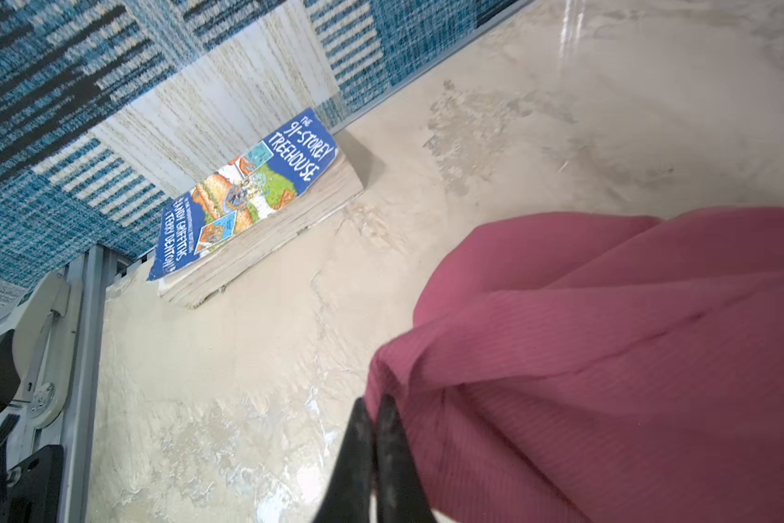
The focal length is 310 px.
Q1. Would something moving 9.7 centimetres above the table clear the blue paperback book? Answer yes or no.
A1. yes

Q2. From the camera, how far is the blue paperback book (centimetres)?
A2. 30.7 centimetres

